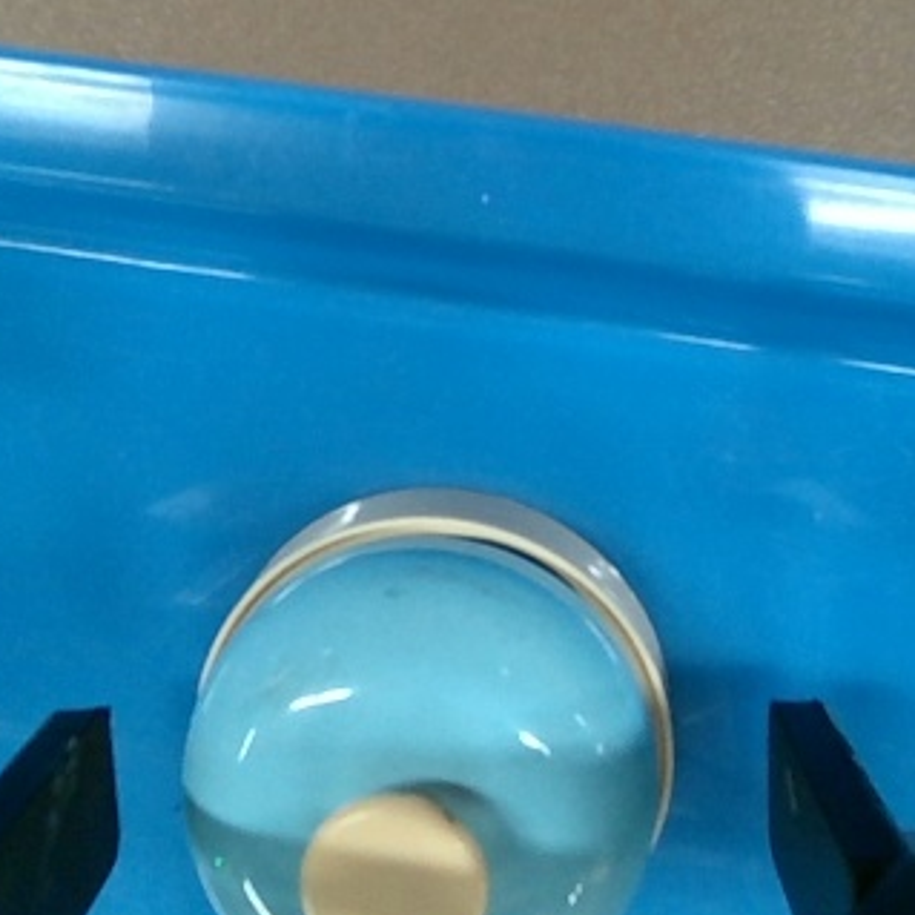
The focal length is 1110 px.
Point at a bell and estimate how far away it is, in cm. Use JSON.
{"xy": [428, 735], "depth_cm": 12.3}
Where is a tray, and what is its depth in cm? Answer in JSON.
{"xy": [451, 173], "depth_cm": 11.9}
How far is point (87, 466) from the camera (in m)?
0.16
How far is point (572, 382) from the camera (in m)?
0.15
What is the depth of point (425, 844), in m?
0.12
